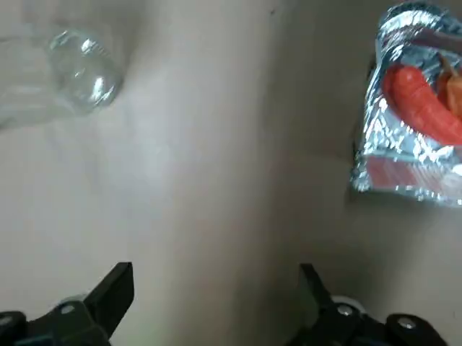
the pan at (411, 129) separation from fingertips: 25 cm
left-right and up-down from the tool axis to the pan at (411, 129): 19 cm to the right, 8 cm up
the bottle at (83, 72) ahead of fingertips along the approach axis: 15 cm
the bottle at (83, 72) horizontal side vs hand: Left
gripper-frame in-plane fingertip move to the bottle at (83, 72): 15 cm to the left, 14 cm up
